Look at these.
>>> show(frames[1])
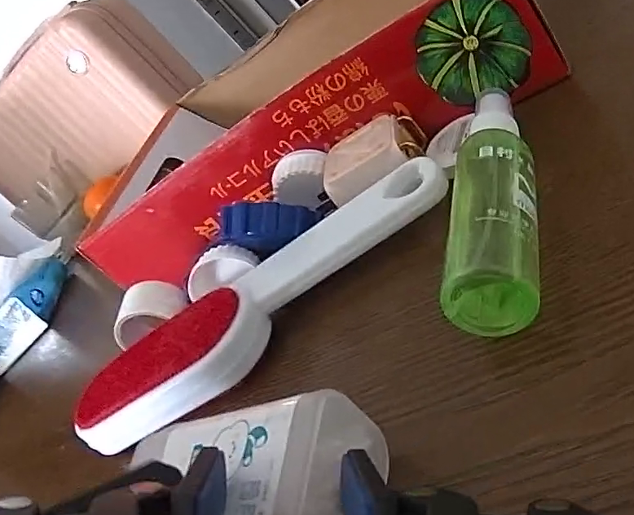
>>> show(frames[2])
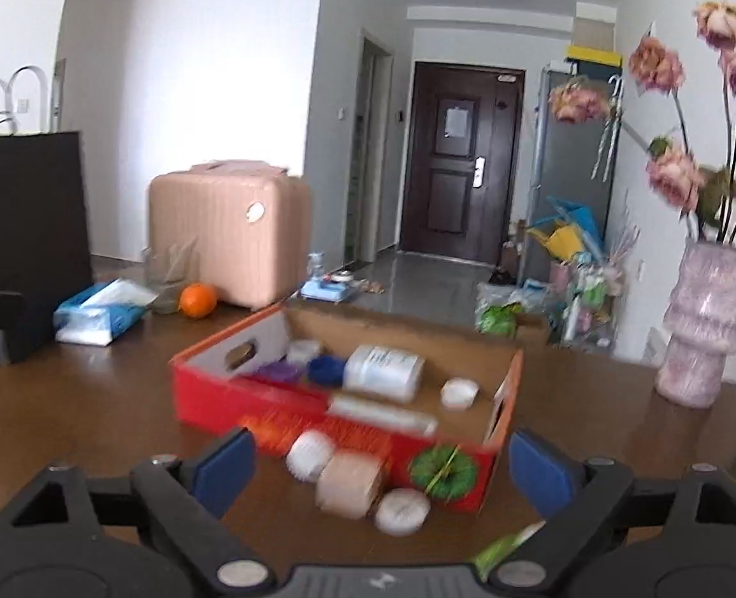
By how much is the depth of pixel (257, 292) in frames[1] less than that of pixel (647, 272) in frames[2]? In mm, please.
1385 mm

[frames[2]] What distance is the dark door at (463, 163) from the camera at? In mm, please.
4707 mm

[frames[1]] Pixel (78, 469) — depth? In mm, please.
327 mm

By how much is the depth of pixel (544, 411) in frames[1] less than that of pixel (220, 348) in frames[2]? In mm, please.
354 mm

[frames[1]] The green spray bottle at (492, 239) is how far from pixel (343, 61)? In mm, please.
143 mm

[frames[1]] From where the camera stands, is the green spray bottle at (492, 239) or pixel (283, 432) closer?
pixel (283, 432)

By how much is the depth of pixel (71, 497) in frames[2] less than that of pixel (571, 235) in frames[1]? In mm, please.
135 mm

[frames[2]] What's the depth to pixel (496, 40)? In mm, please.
4216 mm

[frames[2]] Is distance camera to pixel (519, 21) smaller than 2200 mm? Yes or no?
no

